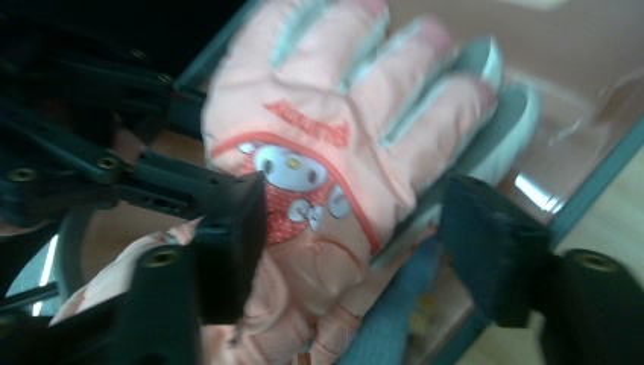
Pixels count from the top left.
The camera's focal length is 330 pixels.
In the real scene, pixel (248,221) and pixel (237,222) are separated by 5 millimeters, point to point.
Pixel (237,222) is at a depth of 68 millimeters.
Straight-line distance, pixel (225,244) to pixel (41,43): 134 millimeters.
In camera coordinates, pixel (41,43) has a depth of 133 millimeters.
